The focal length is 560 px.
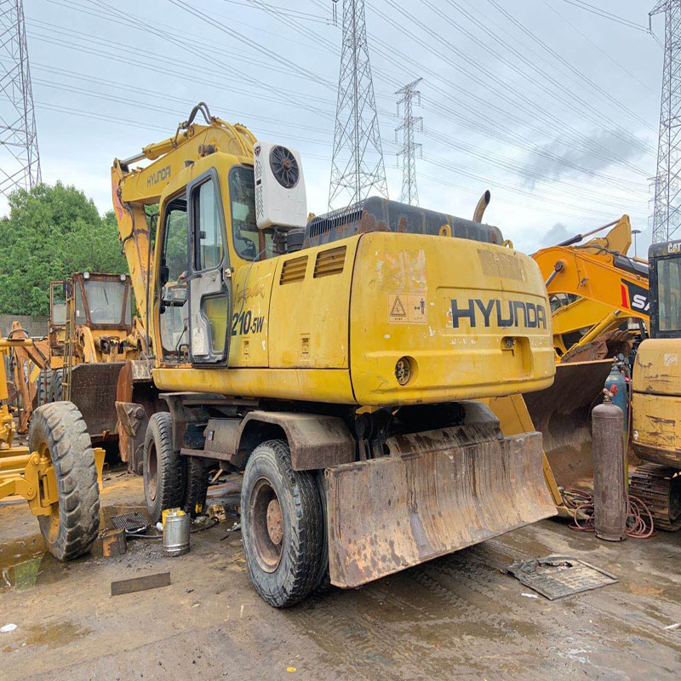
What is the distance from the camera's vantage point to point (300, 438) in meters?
3.34

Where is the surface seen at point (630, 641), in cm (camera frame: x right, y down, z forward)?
(161, 167, 308)

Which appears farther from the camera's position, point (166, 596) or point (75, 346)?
point (75, 346)

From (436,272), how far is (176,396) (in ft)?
10.2

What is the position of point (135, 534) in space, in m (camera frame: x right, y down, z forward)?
(-1.87, 1.77, 5.09)

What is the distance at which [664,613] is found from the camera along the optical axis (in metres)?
3.41

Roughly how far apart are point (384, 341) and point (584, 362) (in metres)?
4.29

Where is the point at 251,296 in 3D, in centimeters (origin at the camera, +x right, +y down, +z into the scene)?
(-62, -31, 389)

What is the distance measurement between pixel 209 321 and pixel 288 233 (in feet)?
2.99

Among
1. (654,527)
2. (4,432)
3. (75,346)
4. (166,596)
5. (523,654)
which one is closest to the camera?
(523,654)

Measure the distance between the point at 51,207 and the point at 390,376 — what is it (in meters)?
27.6

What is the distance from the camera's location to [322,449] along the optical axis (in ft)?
11.1

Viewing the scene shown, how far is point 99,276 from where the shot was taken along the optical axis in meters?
10.4

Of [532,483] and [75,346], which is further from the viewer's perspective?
[75,346]

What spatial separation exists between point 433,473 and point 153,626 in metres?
1.95

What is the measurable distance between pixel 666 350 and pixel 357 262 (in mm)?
3110

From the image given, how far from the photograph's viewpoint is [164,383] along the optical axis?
202 inches

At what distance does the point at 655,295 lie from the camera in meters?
5.30

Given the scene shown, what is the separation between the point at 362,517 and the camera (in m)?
3.21

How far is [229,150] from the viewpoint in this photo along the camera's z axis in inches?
201

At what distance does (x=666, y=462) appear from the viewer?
455 centimetres

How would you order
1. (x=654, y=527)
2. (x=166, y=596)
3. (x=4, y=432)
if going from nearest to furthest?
(x=166, y=596), (x=654, y=527), (x=4, y=432)
